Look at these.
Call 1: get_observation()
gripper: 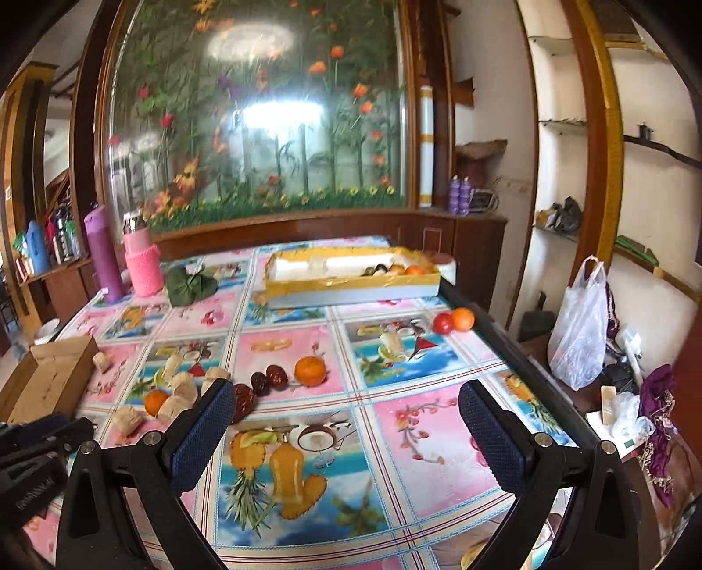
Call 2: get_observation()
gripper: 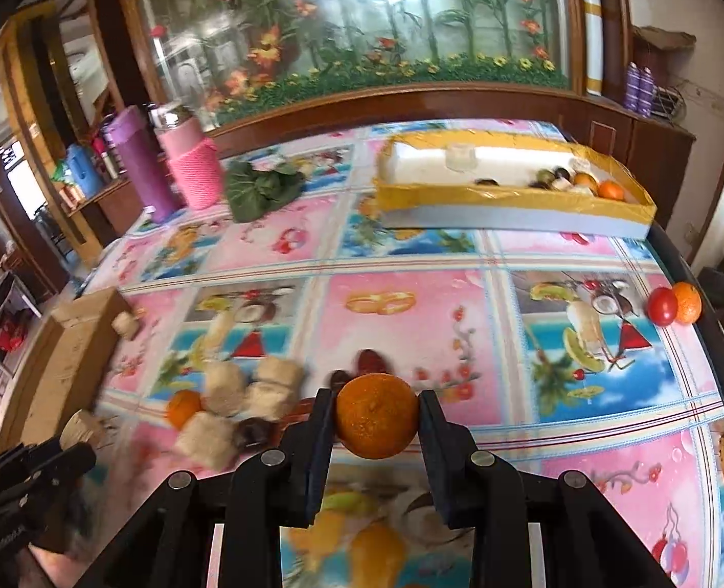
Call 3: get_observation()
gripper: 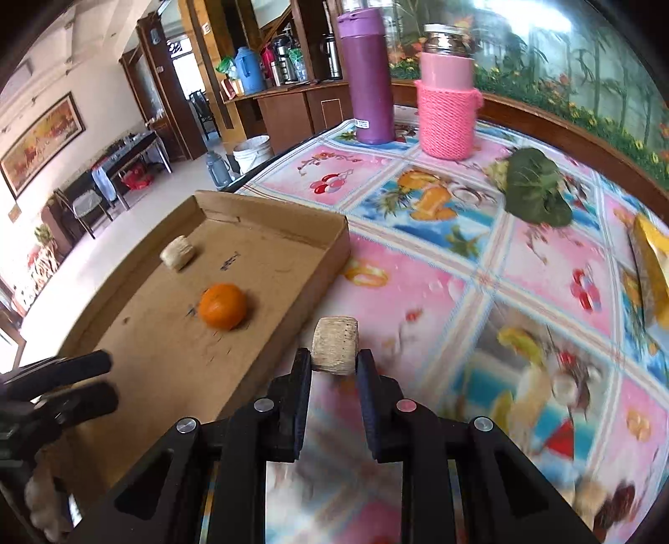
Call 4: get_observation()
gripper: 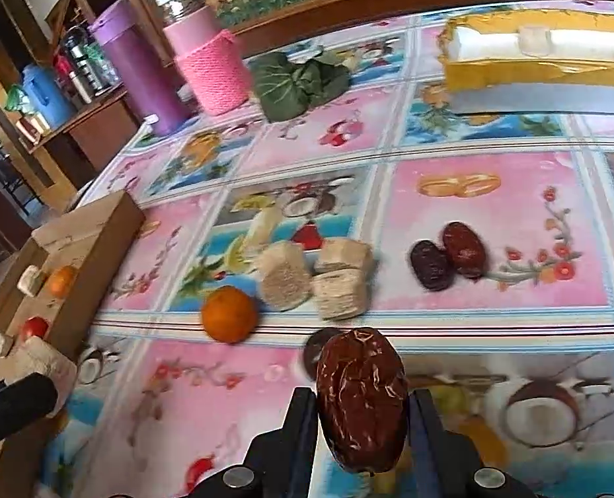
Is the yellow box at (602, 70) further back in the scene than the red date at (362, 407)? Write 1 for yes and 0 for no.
1

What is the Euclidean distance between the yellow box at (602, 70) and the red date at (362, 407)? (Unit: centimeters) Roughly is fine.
28

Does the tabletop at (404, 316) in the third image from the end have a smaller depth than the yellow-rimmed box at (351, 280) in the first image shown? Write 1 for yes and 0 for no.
1

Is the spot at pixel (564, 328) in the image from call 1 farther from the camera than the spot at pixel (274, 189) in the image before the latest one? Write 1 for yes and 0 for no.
1

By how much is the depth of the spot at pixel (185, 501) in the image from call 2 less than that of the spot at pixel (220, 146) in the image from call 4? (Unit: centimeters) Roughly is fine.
39

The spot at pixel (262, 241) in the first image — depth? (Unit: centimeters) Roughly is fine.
131

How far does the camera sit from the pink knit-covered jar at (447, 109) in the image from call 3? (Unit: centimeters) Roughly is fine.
23

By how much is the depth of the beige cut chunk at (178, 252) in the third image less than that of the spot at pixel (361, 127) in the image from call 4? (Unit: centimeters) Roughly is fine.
13

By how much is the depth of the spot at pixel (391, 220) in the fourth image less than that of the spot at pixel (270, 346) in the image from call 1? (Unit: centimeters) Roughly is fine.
9

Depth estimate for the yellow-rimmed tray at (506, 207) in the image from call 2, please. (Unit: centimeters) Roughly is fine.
25

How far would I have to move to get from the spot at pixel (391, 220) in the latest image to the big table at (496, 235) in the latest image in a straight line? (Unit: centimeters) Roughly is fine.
7

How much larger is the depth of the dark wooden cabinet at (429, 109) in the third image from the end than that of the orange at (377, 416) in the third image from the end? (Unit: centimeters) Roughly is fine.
93

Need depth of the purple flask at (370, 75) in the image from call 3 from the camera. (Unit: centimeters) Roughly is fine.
26

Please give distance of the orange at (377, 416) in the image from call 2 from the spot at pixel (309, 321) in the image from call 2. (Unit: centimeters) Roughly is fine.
14

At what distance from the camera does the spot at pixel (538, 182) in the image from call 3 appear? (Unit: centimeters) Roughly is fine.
18

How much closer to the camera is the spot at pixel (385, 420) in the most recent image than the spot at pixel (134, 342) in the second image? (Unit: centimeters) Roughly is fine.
16

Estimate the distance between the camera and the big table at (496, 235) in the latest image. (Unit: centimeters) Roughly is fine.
20

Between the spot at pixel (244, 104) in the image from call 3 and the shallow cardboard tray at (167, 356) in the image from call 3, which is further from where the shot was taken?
spot at pixel (244, 104) in the image from call 3

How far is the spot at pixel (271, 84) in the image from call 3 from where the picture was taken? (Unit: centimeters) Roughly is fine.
127

